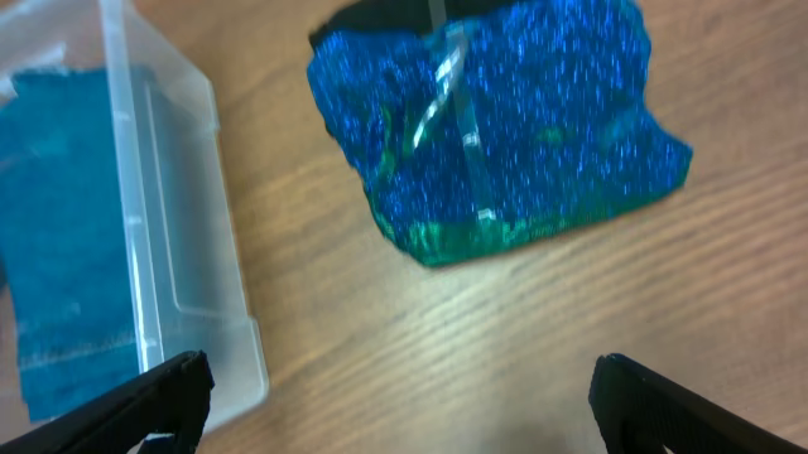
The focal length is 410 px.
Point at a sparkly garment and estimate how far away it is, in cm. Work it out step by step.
Location: (506, 144)
Endpoints: (348, 162), (647, 72)
Size in pixels = √((647 - 348)² + (162 - 72)²) = 312 px
Physical size ≈ 21.8 cm
Depth = focal length · physical size / size in pixels = 410 · 21.8 / 312 = 28.6 cm
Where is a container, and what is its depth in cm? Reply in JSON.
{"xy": [114, 322], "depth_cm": 34.0}
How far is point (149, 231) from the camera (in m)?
0.268
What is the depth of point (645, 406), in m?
0.076
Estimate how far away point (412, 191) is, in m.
0.285
